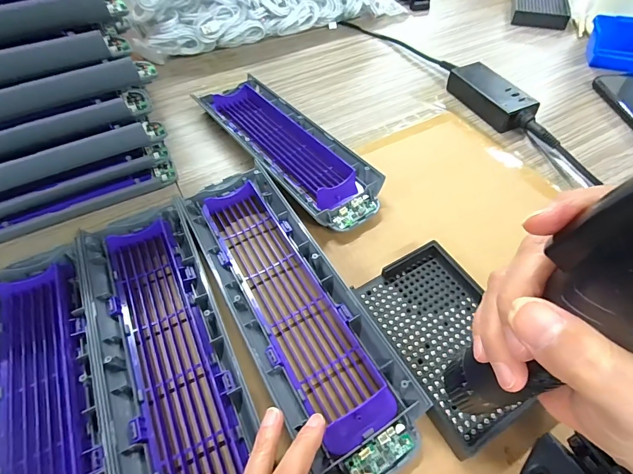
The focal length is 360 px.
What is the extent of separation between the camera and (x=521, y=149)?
42.1cm

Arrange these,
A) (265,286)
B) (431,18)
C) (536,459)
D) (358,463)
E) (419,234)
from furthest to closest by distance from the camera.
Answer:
(431,18) → (419,234) → (265,286) → (358,463) → (536,459)

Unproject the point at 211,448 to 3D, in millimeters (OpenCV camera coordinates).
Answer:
(-66, 135, 233)

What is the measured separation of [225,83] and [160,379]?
0.427 metres

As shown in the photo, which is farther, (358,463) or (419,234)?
(419,234)

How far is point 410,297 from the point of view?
0.923ft

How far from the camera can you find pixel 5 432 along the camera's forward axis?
246 millimetres

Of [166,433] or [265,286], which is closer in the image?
[166,433]

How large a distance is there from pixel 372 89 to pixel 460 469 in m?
0.465

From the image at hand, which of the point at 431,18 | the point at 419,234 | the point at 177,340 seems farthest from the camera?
the point at 431,18

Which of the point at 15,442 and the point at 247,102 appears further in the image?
the point at 247,102

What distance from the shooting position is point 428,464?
22.4 cm

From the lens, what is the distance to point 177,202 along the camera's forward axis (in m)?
0.341

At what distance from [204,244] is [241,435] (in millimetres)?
157

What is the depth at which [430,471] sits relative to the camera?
22.2cm

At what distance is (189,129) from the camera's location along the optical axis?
0.497m

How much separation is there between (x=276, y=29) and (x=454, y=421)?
61.8 cm

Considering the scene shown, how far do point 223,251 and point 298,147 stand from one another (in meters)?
0.157

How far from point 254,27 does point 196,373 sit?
54.2 centimetres

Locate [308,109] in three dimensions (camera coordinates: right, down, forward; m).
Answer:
(-0.009, -0.169, 0.473)

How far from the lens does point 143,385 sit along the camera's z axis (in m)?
0.259

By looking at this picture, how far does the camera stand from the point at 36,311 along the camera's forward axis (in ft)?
0.976

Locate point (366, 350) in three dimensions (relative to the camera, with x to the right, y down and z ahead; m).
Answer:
(0.037, 0.083, 0.258)
